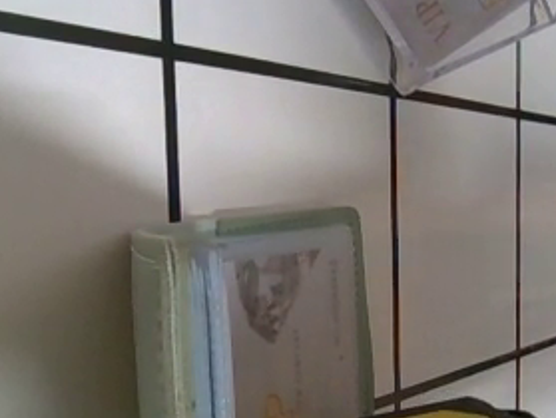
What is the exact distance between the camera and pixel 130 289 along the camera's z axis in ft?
0.572

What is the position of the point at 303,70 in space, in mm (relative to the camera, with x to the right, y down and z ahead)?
(7, -38, 229)

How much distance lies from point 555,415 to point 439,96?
0.178 metres

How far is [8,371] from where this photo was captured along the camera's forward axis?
149 mm

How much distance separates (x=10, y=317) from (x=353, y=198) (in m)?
0.125

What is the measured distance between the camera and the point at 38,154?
0.518 ft

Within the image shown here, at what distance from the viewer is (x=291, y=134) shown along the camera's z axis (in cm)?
22.4

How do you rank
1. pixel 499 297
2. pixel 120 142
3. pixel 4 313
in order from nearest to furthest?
pixel 4 313 → pixel 120 142 → pixel 499 297

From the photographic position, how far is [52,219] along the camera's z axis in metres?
0.159

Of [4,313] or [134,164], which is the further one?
[134,164]

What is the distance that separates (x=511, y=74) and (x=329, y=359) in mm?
176

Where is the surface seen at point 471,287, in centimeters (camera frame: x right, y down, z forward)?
(7.3, 3.1, 30.9)

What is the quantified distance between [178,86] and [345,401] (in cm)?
9.5

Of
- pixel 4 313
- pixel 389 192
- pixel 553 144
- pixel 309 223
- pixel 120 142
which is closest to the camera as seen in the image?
pixel 4 313

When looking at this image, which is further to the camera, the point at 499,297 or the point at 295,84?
the point at 499,297

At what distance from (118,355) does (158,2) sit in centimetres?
8.1

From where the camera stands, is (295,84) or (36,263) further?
(295,84)

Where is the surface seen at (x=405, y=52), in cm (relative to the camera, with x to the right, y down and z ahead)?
(3.9, -4.8, 25.9)

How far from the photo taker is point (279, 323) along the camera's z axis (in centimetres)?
20.3

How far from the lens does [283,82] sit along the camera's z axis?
0.222m

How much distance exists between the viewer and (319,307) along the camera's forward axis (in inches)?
8.36

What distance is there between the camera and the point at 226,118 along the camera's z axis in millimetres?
203

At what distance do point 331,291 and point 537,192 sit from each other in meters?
0.177
